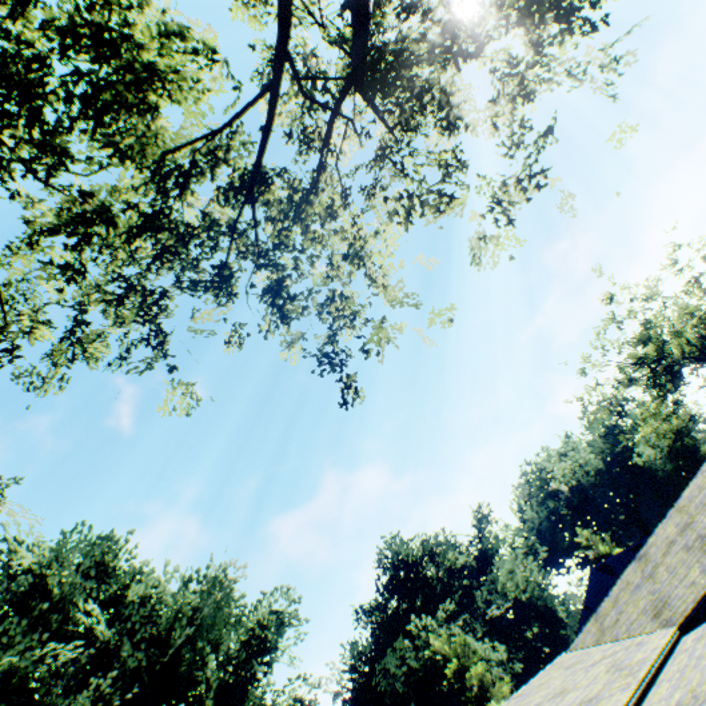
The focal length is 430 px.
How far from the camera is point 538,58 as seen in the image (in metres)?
10.8

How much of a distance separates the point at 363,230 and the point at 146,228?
6882 mm

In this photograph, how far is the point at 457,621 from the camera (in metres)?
43.7

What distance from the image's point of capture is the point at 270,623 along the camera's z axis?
32149 millimetres

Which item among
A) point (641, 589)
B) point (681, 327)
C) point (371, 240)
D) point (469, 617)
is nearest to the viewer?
point (371, 240)

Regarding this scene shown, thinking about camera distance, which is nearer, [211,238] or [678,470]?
[211,238]

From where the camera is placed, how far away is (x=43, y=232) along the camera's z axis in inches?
409

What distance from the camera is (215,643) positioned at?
1300 inches

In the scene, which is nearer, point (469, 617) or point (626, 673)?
point (626, 673)

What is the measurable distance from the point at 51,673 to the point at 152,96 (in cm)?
3075

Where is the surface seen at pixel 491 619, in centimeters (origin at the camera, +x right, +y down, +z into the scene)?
(1483, 2833, 4424)

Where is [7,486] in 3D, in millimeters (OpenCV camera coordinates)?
(-23890, 9284, 30507)

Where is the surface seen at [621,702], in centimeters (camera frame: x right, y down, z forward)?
(552, 718, 842)

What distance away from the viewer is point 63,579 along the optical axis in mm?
27872

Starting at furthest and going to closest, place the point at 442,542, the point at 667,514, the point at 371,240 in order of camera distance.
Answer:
the point at 442,542 > the point at 667,514 > the point at 371,240

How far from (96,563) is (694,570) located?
116 feet

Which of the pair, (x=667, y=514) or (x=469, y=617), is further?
(x=469, y=617)

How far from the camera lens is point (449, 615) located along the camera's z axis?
4382 centimetres

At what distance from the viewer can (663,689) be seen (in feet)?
27.8

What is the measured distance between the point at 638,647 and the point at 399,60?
56.9 ft

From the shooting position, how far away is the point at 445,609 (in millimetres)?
43607

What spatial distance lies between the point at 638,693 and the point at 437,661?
35.2 meters

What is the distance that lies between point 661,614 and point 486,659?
32.1m
